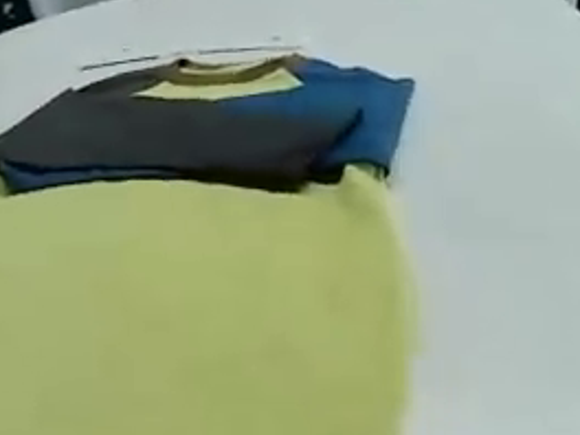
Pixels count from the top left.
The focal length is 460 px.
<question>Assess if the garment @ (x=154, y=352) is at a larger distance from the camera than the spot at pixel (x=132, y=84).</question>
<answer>No.</answer>
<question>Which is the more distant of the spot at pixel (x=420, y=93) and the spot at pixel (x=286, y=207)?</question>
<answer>I think the spot at pixel (x=420, y=93).</answer>
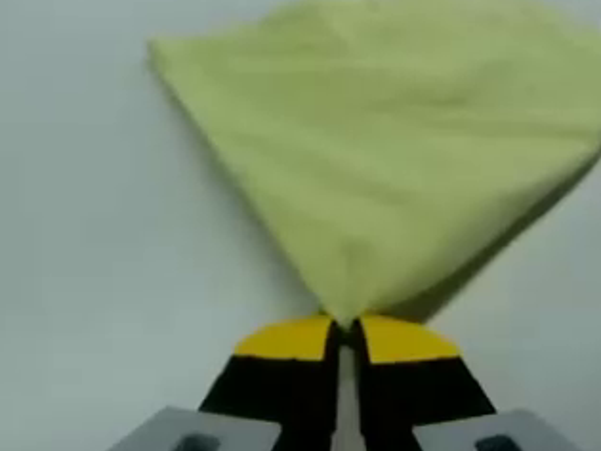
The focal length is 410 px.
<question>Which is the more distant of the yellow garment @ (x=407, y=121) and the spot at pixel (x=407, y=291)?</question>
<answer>I think the yellow garment @ (x=407, y=121).</answer>
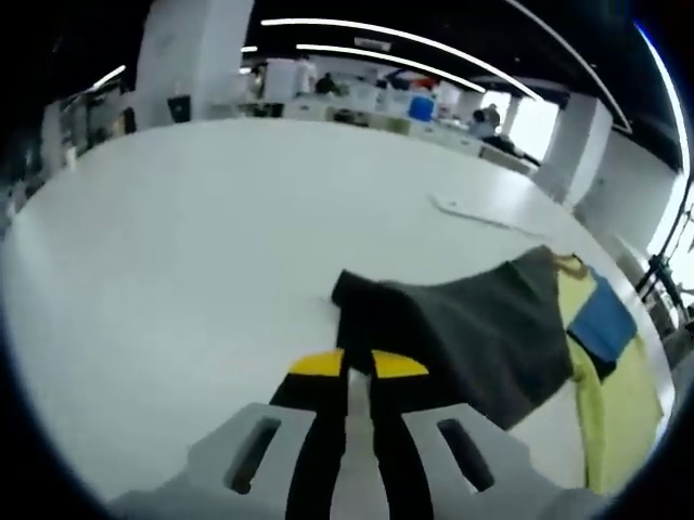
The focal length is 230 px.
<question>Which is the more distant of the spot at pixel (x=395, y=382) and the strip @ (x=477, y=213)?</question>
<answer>I think the strip @ (x=477, y=213).</answer>
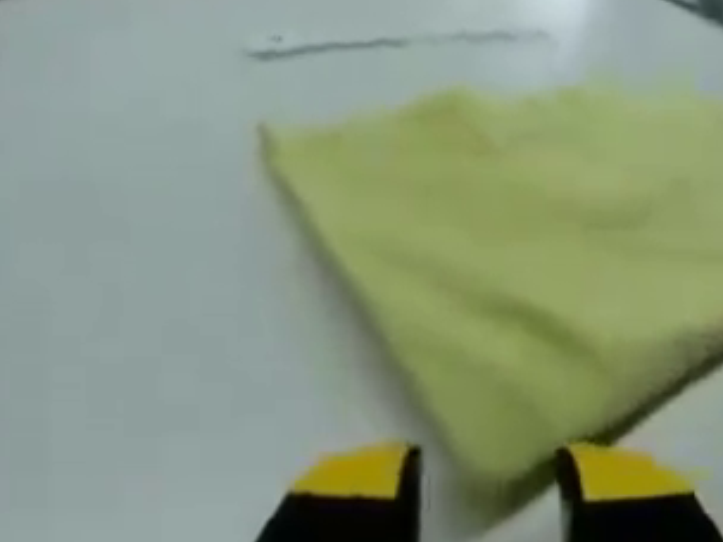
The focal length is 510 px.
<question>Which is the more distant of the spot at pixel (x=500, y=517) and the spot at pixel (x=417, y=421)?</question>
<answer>I think the spot at pixel (x=417, y=421).</answer>
